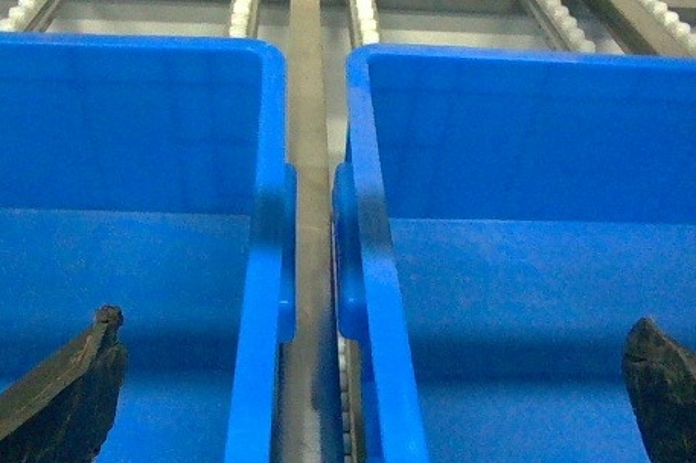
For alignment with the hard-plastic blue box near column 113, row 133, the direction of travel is left.
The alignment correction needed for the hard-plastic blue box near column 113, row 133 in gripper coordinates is 0.166 m to the left and 0.108 m down.
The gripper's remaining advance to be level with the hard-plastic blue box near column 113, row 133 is 0.338 m.
